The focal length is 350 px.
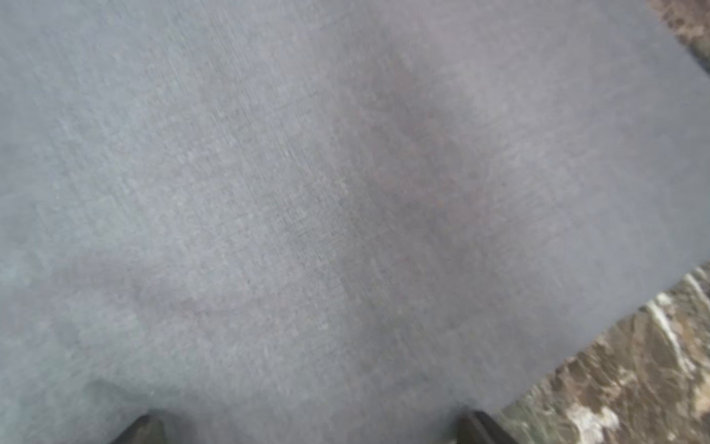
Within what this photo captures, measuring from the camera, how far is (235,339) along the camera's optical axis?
0.347ft

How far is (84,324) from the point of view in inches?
3.58

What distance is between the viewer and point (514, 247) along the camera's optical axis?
0.14 meters

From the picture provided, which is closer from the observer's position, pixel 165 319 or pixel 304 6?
pixel 165 319

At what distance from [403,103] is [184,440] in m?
0.13

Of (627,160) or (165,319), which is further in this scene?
(627,160)

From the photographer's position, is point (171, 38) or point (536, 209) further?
point (536, 209)

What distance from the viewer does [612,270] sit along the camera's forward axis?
14.8 centimetres

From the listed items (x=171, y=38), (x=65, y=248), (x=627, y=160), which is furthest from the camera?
(x=627, y=160)

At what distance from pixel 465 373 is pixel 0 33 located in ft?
0.61

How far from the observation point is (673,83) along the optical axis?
0.18 metres

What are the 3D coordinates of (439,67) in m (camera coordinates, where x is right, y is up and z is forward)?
(0.032, 0.057, 0.146)

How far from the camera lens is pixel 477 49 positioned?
0.15 meters

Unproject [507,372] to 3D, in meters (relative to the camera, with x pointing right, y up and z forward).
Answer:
(0.052, -0.050, 0.129)

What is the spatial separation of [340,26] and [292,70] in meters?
0.03

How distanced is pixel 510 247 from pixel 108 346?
0.14m

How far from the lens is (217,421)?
101 mm

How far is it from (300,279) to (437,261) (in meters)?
0.05

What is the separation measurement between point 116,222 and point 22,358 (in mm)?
44

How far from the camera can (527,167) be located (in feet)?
0.48

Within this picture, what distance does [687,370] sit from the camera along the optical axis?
146 millimetres

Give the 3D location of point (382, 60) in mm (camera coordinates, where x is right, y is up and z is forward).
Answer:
(9, 58, 140)

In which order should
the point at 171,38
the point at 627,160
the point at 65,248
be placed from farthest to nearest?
the point at 627,160, the point at 171,38, the point at 65,248
